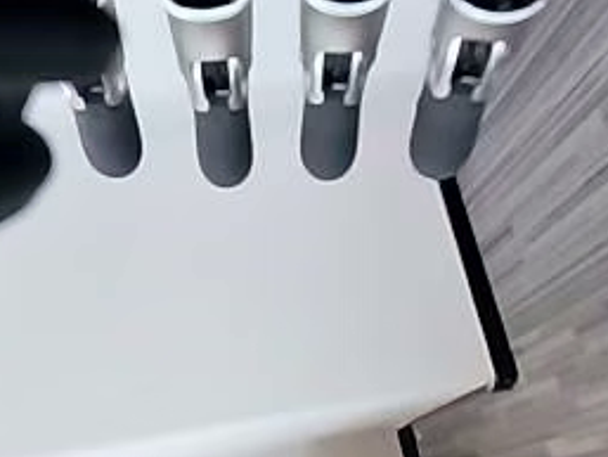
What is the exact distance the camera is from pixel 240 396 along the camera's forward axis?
1.189 meters

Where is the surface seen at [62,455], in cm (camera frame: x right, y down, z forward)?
(-37.1, 35.0, 109.6)

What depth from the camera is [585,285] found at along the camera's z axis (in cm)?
114.7

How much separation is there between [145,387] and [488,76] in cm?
109.3

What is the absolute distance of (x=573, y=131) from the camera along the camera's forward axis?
1157 mm

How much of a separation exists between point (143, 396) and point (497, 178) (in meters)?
0.696

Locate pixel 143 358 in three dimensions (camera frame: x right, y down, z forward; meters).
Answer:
(-0.260, 0.210, 1.178)

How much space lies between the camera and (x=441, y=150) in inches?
6.30

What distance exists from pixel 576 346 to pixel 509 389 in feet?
0.615

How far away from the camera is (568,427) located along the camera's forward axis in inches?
47.23

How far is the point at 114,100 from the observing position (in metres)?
0.147

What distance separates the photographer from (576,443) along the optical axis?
1.190 m

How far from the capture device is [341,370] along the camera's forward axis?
1.246m

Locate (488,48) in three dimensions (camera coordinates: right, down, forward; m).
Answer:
(0.030, -0.030, 0.135)

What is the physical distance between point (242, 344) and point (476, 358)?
404 millimetres

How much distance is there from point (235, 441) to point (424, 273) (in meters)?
0.456

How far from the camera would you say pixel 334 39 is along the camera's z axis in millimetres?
140
